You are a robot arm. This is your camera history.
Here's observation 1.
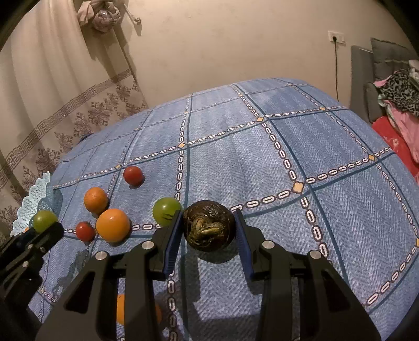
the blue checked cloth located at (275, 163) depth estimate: 7 inches
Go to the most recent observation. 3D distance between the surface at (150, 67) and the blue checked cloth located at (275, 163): 43 inches
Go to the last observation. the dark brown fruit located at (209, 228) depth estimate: 4 inches
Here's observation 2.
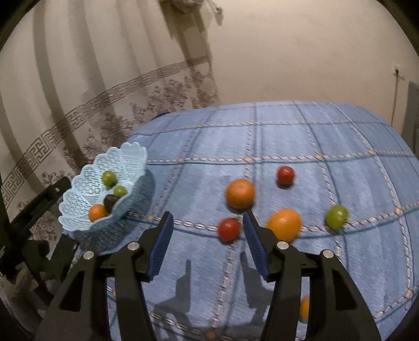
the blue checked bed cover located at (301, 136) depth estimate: 11 inches
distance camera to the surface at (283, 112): 15 inches
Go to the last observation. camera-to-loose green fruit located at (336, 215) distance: 5 inches
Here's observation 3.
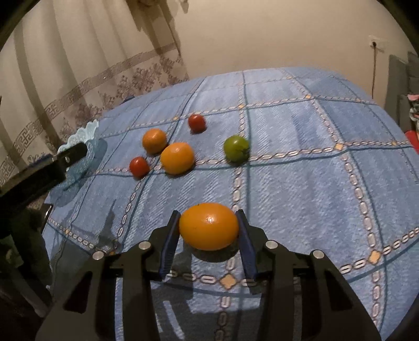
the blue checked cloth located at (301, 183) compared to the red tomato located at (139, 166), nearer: the blue checked cloth
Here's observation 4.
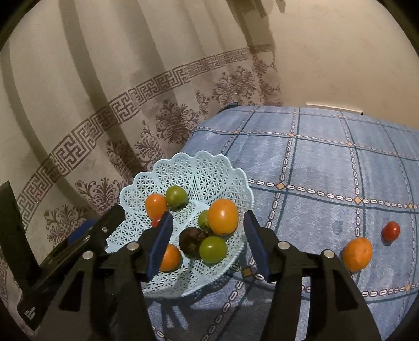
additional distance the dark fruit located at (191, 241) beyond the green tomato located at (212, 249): 1 inch
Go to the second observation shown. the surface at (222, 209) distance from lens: 8 inches
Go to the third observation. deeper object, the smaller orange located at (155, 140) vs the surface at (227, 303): the smaller orange located at (155, 140)
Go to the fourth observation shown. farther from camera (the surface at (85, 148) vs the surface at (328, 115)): the surface at (328, 115)
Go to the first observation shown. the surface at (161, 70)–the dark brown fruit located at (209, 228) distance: 44 inches
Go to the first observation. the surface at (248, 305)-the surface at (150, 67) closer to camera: the surface at (248, 305)
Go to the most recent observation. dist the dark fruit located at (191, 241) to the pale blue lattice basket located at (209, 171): 4 inches
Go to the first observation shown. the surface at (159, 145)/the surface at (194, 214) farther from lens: the surface at (159, 145)
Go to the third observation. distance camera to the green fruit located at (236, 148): 7 inches
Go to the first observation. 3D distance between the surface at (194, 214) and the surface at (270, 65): 45 inches
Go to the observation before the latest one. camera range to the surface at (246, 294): 4 inches
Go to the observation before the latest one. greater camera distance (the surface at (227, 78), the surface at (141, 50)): the surface at (141, 50)
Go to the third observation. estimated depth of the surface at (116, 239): 6 inches
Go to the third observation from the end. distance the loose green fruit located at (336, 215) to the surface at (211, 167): 8 inches
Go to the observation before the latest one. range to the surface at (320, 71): 12 inches
